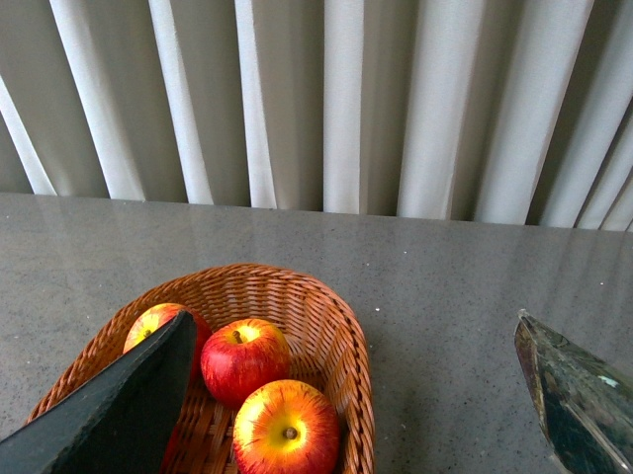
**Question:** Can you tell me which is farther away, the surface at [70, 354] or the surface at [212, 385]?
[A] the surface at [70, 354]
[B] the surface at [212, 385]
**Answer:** A

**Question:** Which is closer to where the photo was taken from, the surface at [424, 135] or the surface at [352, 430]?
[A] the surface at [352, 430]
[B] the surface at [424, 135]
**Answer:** A

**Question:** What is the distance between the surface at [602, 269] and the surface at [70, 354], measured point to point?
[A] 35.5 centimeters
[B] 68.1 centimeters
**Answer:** B

